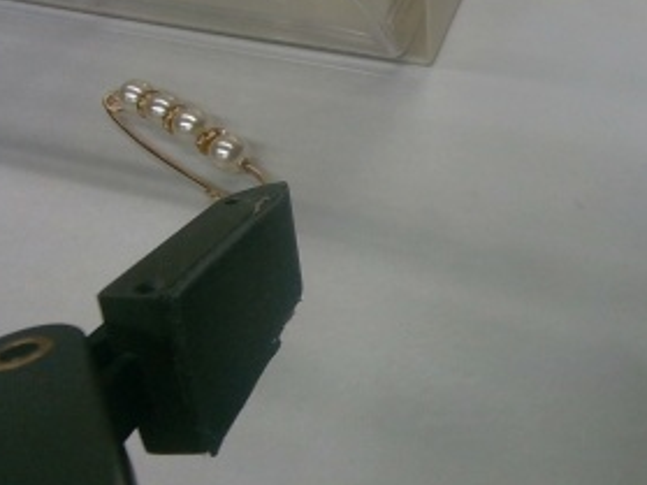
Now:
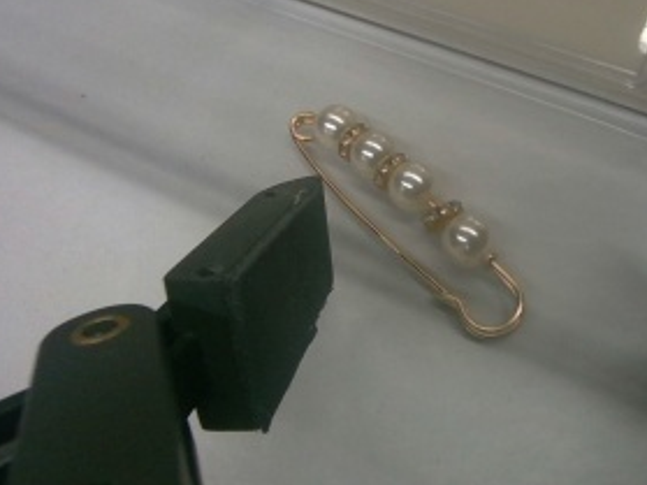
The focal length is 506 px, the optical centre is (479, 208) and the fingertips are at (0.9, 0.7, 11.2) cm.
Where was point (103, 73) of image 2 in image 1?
out of view
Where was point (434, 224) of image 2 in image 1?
[203, 147]
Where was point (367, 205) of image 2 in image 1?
[161, 146]
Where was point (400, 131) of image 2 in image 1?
[188, 93]
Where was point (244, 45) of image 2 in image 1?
[71, 53]
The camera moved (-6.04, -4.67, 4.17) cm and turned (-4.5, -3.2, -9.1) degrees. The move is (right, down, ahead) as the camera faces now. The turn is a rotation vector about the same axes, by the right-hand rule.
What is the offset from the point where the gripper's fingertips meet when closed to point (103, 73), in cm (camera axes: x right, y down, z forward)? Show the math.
In image 1: out of view, so can't triangulate
Depth ≈ 14.0 cm
Right of the camera = (x - centre x) * depth / focal length = (103 - 479) * 14.0 / 506 = -10.4 cm
Down from the camera = (y - centre y) * depth / focal length = (73 - 208) * 14.0 / 506 = -3.7 cm
Offset = (right, down, depth) - fingertips = (-10.4, -3.7, 14.0) - (0.9, 0.7, 11.2) = (-11.3, -4.4, 2.8) cm
Is that point where the fingertips would close? no
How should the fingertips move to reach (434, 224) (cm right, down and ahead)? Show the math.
In image 1: (203, 147)
Lens distortion: small
Corrected for the turn = (203, 147) rotated by (4.5, 3.2, 9.1) degrees = (250, 68)
Shift in x = 250 - 434 = -184 px
Pixels from centre = 250 - 479 = -229 px
Depth = (focal length * move right - pixels from centre * move ahead) / shift = (506 * (-6.04) - (-229) * 4.17) / (-184) = (-3056.24 - (-954.93)) / (-184) = -2101.31 / (-184) = 11.4 cm
Right of the camera = (x - centre x) * depth / focal length = (434 - 479) * 11.4 / 506 = -1.0 cm
Down from the camera = (y - centre y) * depth / focal length = (224 - 208) * 11.4 / 506 = 0.4 cm
Offset = (right, down, depth) - fingertips = (-1.0, 0.4, 11.4) - (0.9, 0.7, 11.2) = (-1.9, -0.3, 0.2) cm
Is that point where the fingertips would close? yes
